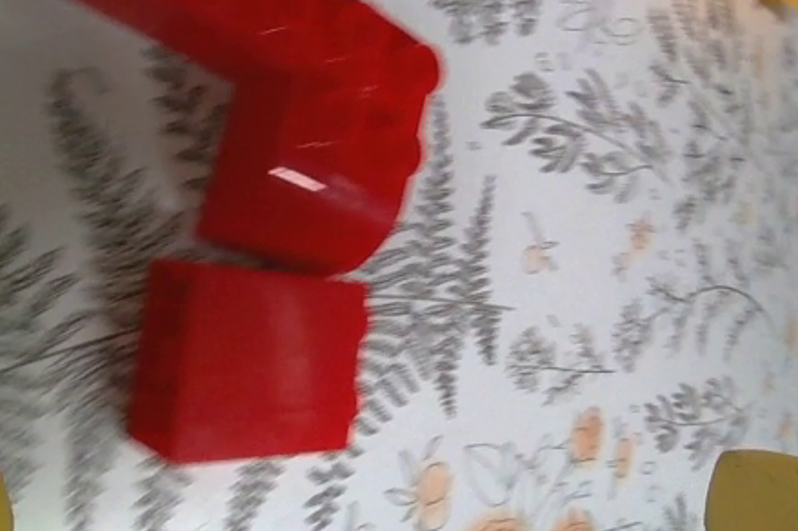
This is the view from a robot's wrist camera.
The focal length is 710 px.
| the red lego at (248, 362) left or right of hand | Left |
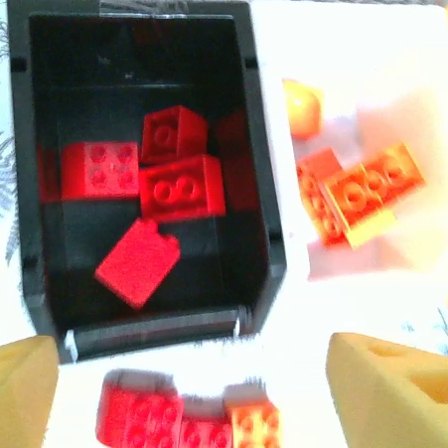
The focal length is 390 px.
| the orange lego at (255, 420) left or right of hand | Right |
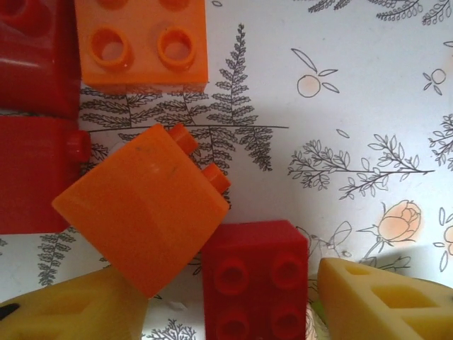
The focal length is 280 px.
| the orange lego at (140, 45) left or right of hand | Left |
